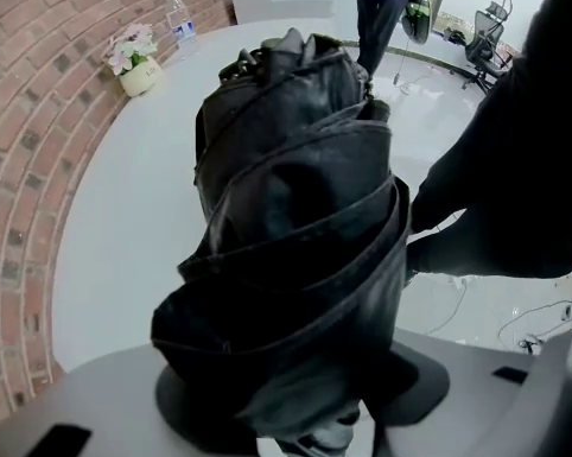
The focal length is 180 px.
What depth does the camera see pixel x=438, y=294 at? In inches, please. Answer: 30.6 in or so.
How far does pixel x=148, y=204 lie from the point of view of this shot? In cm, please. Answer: Around 24.3 cm.
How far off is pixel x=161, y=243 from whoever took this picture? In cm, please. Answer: It's roughly 21.9 cm from the lens.
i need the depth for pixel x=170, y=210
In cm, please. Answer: 23.4 cm from the camera.
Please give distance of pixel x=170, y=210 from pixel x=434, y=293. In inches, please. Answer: It comes to 47.9 in.
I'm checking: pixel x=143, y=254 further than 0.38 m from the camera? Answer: No
